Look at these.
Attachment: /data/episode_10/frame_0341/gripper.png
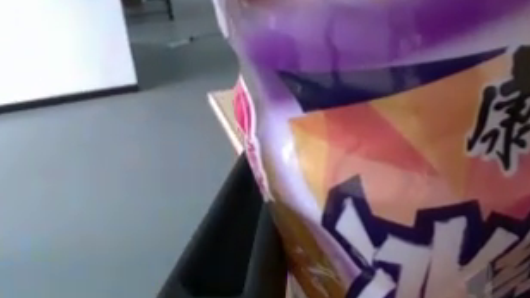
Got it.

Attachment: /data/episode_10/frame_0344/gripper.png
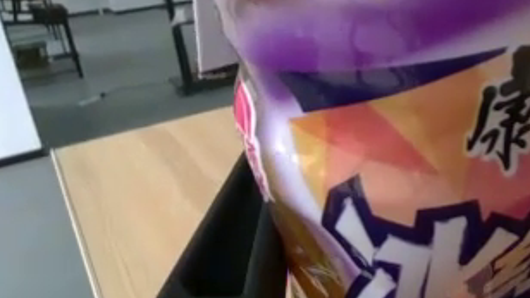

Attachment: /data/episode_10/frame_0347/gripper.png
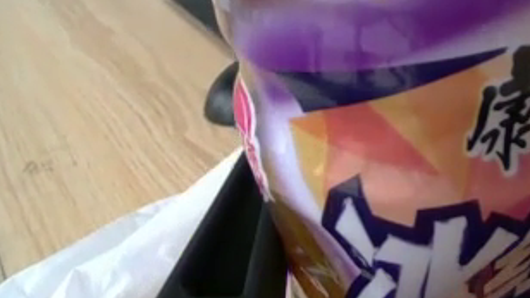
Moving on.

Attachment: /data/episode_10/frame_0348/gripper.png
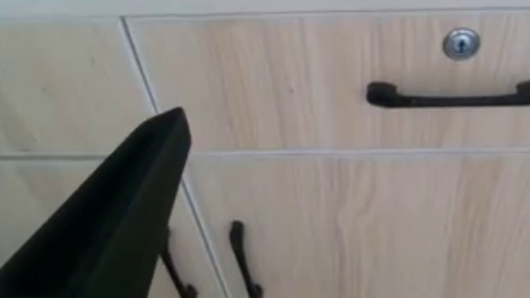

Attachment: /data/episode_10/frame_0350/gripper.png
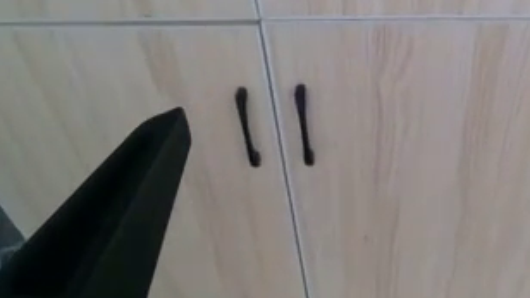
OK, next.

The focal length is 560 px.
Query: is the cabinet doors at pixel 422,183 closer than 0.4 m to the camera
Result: No.
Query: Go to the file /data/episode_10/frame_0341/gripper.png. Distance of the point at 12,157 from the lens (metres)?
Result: The depth is 2.85 m.
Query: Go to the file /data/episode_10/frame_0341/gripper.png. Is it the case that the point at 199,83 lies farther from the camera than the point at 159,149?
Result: Yes.
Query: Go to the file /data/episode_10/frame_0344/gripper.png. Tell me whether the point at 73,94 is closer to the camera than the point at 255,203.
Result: No.
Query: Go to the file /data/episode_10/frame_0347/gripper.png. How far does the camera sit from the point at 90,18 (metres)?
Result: I'd estimate 0.59 m.
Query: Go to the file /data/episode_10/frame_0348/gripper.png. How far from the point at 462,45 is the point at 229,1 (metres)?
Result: About 0.15 m apart.
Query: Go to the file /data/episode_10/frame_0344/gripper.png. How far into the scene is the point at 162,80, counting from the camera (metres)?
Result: The point at 162,80 sits about 3.59 m away.
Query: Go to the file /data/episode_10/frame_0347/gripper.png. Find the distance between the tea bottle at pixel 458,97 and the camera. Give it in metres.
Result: I'd say 0.06 m.
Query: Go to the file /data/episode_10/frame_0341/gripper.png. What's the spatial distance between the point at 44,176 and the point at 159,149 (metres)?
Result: Straight line: 0.48 m.
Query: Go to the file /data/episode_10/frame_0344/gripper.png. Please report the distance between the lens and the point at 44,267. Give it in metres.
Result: 2.21 m, roughly.
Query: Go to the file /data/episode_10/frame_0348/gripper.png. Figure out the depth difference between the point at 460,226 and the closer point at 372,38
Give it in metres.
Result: The point at 460,226 is farther by 0.13 m.
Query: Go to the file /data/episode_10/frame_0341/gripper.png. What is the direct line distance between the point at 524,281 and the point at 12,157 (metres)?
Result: My estimate is 3.02 m.
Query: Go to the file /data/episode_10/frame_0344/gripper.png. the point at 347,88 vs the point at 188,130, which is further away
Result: the point at 188,130
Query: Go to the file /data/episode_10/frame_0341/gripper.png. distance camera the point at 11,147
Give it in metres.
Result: 2.96 m.
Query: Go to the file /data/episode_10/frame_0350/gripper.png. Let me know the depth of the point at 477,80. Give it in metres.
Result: Close to 0.62 m.
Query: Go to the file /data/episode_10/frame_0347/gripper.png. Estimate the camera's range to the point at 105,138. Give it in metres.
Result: Close to 0.37 m.
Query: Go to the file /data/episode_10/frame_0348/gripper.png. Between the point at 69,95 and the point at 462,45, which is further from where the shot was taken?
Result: The point at 69,95, I'd say.
